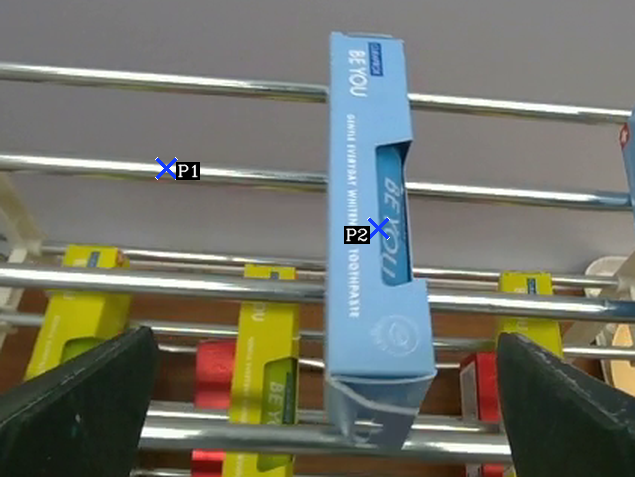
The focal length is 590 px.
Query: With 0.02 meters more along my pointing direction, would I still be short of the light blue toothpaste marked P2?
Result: Yes
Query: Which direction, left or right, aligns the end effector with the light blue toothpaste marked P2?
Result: Right
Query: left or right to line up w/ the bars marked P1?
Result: Left
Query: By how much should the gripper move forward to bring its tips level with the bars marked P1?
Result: Around 0.118 meters
